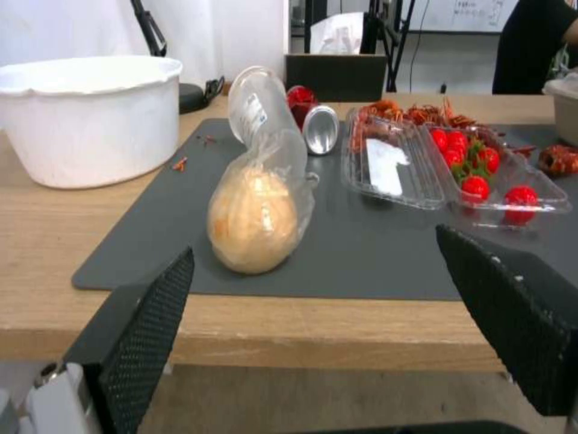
Q: Say the depth of pixel (240, 382).
A: About 108.8 cm.
Q: Say the depth of pixel (474, 220).
A: About 28.9 cm.
Q: Say the depth of pixel (72, 187).
A: About 34.9 cm.
Q: Say the depth of pixel (531, 126).
A: About 55.2 cm.
Q: Say the depth of pixel (438, 61).
A: About 262.9 cm.
Q: Say the depth of pixel (279, 287).
A: About 22.8 cm.
Q: From the camera, how far is pixel (436, 179)?
A: About 31.8 cm.
